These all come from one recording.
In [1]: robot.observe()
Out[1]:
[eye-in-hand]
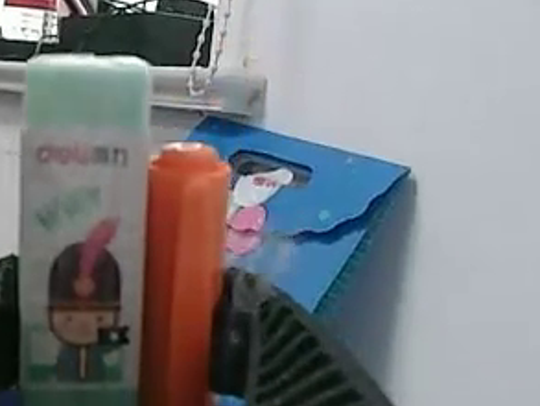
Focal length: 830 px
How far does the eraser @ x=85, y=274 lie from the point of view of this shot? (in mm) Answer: 122 mm
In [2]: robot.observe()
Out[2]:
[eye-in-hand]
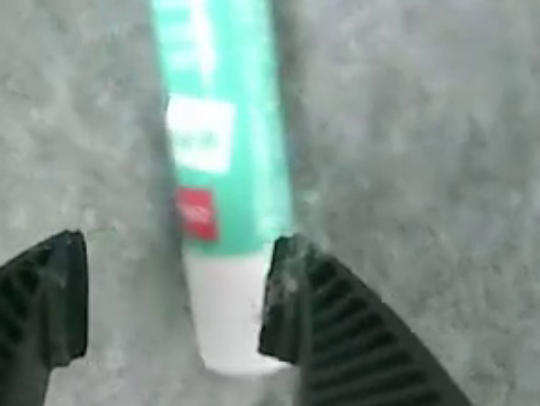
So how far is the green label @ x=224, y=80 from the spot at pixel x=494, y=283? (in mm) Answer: 71 mm
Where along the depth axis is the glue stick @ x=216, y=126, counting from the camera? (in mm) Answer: 137 mm
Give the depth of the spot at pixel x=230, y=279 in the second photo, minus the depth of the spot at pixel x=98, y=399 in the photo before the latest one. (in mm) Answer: 20 mm
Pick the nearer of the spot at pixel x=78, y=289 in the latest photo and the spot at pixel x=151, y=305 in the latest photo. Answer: the spot at pixel x=78, y=289 in the latest photo
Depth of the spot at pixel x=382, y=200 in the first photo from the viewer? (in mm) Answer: 506 mm
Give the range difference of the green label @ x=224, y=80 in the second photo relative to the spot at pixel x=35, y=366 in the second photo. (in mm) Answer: 26 mm
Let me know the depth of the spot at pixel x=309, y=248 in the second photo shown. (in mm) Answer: 130 mm
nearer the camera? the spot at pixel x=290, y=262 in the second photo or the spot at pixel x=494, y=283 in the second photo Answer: the spot at pixel x=290, y=262 in the second photo
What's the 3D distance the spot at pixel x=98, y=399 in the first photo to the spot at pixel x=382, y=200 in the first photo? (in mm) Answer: 393 mm
